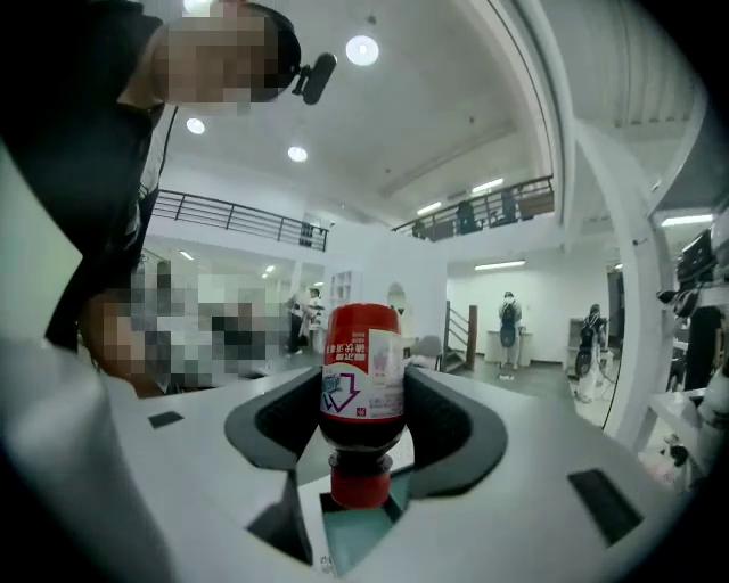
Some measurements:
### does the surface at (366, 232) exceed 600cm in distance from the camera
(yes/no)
No.

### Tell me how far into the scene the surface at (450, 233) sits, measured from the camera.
410.0cm.

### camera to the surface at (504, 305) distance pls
348.1cm.

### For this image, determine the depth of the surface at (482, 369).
293.3cm.

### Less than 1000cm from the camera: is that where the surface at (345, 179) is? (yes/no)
Yes.

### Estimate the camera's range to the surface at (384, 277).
317.3cm.

